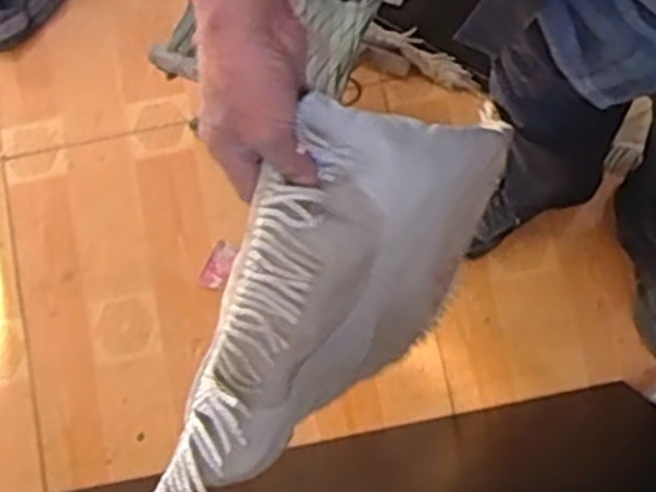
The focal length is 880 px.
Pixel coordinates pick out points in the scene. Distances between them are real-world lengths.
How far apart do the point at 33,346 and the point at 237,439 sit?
2.780ft

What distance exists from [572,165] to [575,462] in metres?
0.379

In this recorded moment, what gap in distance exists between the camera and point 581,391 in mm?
1235

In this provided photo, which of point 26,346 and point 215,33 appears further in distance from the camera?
point 26,346

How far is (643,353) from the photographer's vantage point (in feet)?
4.198

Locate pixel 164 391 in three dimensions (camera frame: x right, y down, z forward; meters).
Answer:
(-0.242, 0.215, 1.315)

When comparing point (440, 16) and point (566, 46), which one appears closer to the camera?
point (566, 46)

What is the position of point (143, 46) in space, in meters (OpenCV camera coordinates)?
(-0.296, -0.322, 1.439)

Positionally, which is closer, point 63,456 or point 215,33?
point 215,33

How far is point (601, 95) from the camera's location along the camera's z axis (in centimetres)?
55.2

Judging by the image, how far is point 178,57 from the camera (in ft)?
3.726

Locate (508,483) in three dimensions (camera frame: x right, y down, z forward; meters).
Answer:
(0.232, 0.306, 1.116)

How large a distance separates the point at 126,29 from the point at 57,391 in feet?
1.906

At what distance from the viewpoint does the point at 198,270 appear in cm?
134.4

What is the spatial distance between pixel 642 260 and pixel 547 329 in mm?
178

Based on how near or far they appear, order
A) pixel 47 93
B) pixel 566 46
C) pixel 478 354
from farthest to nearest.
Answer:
pixel 47 93, pixel 478 354, pixel 566 46

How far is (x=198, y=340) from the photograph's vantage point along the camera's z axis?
132.8 centimetres

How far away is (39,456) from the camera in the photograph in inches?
51.03

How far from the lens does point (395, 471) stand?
1.177 meters

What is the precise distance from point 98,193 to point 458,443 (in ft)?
2.185

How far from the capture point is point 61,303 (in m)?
1.359

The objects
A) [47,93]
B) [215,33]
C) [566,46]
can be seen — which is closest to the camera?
[215,33]

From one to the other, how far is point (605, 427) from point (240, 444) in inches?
28.05
